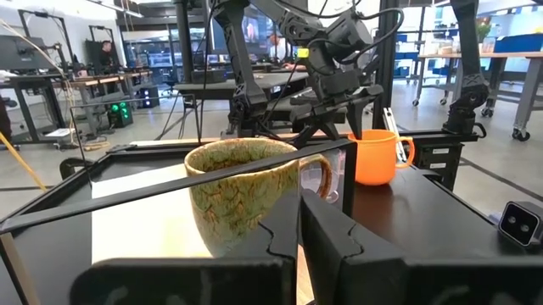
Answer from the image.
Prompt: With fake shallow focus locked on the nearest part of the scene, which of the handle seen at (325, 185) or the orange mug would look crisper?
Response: The handle.

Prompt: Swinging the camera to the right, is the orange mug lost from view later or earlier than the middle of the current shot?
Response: Later.

